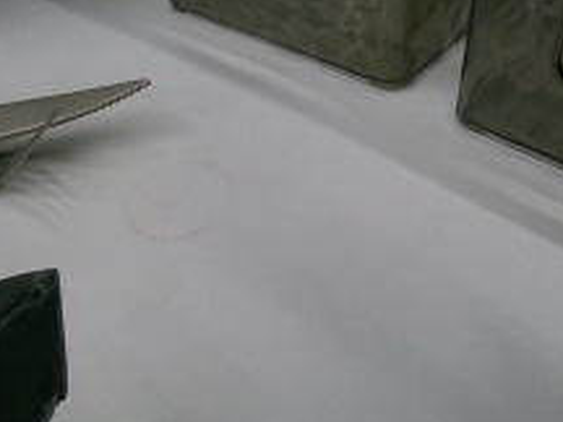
How far back from the lens is point (123, 95)?

Approximately 0.219 m

When you look at this picture and think about how far things are from the camera, which would you say is nearer, point (71, 306) or point (394, 82)?

Point (71, 306)

How far away does point (274, 134) sit from the point where this was shot?

Approximately 0.227 m

Find out if point (202, 87) is farther than 0.2 m from the camera

Yes

Which is farther away in this picture, point (512, 199) or point (321, 355)?

Point (512, 199)

For the log: distance between point (71, 306) and point (202, 87)?

Approximately 0.119 m

